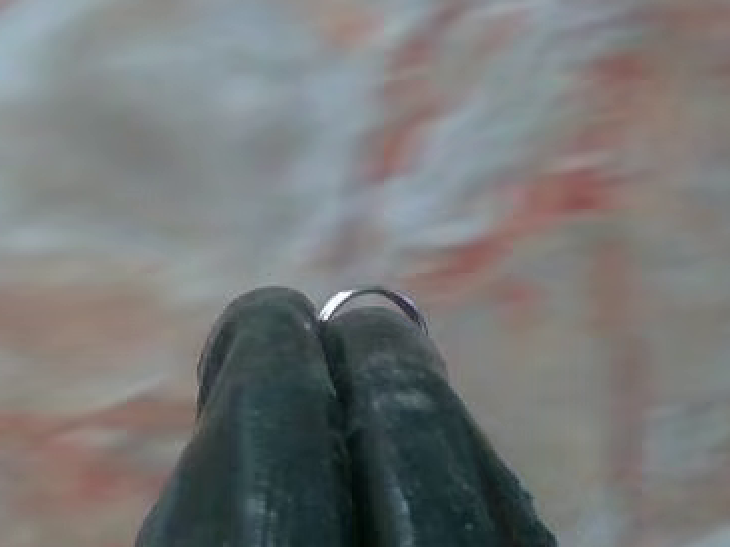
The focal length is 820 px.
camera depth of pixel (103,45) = 33.7cm
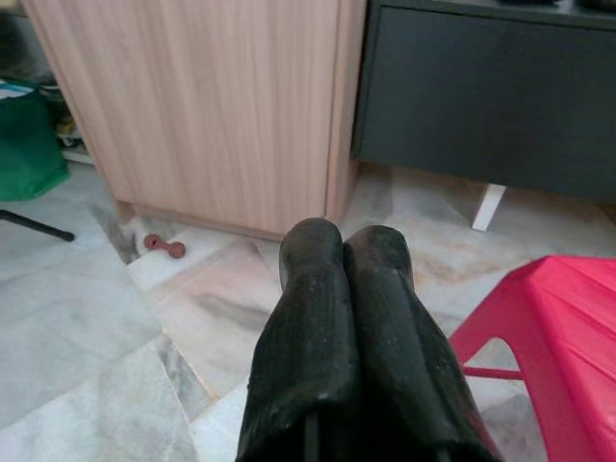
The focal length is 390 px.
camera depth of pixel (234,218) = 85.0cm
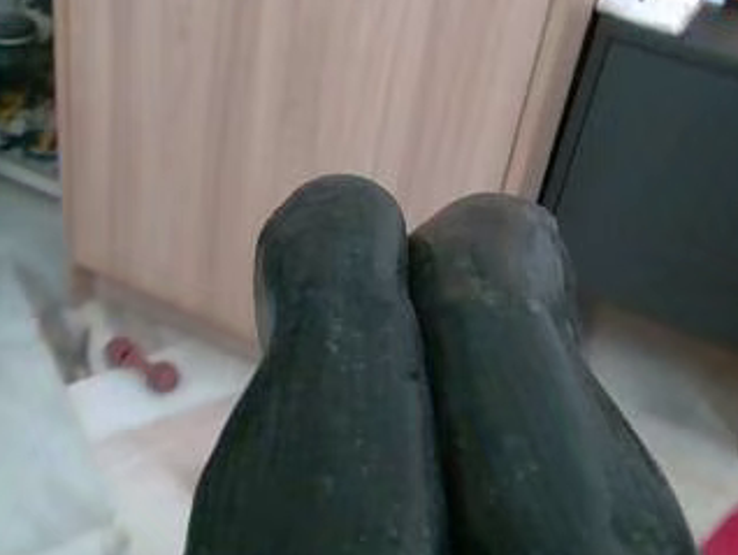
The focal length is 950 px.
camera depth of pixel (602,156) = 100.1cm
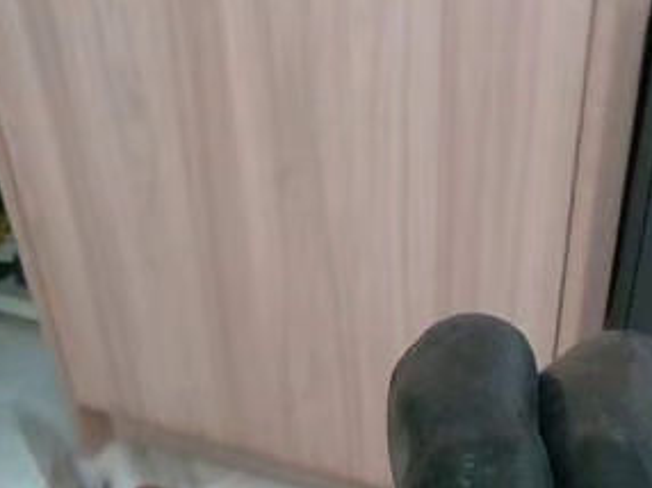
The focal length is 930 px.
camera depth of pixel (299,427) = 88.0cm
